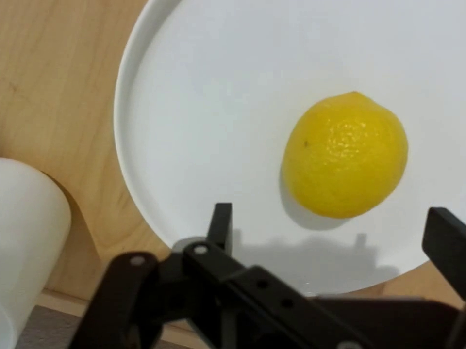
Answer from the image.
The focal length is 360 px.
- less depth (the lemon at (345, 155) vs the plate at (216, 116)): the lemon
- the lemon at (345, 155) width (real): 6.5 centimeters
